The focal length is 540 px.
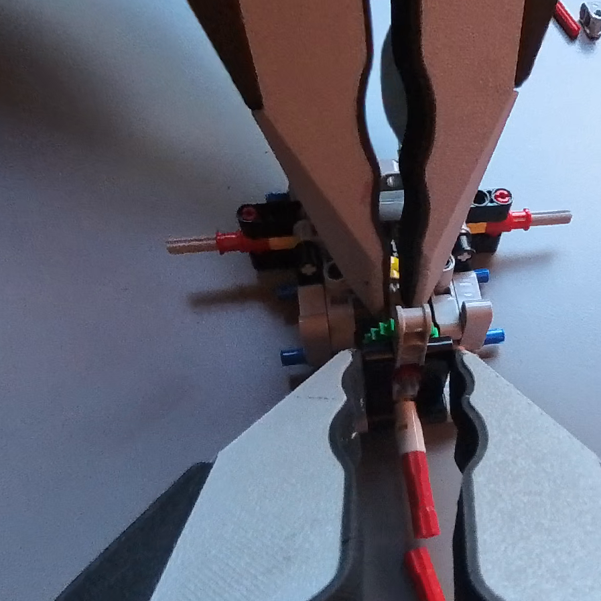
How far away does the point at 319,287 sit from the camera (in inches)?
6.60

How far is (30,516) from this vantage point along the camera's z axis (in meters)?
0.17

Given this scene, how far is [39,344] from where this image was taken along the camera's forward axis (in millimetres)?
199

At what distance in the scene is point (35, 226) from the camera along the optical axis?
0.746 ft

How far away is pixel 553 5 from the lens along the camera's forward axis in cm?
12.4

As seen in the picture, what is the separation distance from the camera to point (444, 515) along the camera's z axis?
0.472 feet

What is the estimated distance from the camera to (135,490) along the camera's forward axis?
16.5cm
